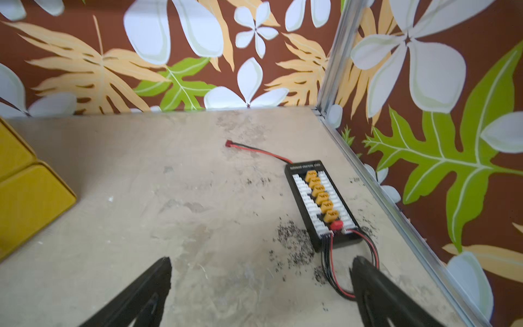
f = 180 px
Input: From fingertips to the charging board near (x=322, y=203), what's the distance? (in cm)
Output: 19.1
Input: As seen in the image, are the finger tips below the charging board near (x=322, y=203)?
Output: yes
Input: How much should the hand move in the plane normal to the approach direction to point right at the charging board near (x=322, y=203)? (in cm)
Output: right: 8.7, then down: 7.9
